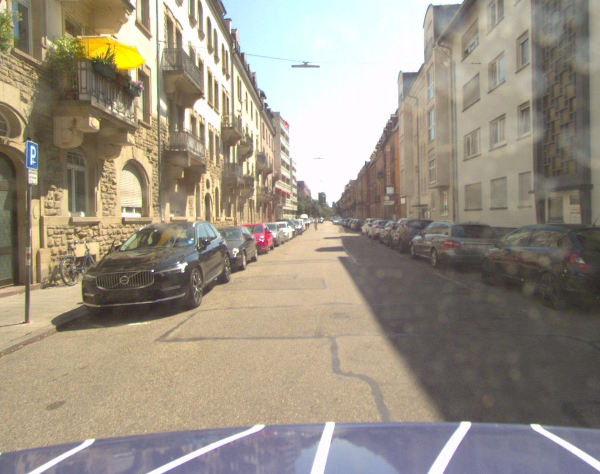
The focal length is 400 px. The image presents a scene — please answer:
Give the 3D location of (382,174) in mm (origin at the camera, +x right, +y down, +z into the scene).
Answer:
(12451, -9365, 58436)

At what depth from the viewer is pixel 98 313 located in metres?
6.97

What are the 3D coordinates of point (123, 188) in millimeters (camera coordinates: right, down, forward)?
(-6077, -1700, 14515)

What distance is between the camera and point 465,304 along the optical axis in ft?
24.3

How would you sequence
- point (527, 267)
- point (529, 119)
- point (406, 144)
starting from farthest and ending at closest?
1. point (406, 144)
2. point (529, 119)
3. point (527, 267)

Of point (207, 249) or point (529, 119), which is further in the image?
point (529, 119)

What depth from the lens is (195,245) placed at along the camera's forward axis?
851 cm

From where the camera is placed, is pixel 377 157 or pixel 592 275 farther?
pixel 377 157

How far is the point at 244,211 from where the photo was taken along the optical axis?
121ft

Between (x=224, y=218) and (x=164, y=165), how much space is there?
423 inches

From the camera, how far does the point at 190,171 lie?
2052 centimetres

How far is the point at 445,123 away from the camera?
24.3 metres

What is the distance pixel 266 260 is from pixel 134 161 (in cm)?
620

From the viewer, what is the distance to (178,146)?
58.4 feet

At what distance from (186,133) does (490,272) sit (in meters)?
16.7

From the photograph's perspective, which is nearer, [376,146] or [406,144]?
[406,144]

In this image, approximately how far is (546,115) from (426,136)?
17441 mm

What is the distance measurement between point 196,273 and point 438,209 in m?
23.1

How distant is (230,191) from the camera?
2863 cm

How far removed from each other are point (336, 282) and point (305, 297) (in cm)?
161

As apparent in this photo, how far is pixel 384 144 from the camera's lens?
56.5 metres

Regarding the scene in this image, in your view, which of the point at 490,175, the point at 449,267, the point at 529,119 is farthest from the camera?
the point at 490,175

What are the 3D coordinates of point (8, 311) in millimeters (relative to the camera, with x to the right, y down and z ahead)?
(-5534, 1414, 8202)
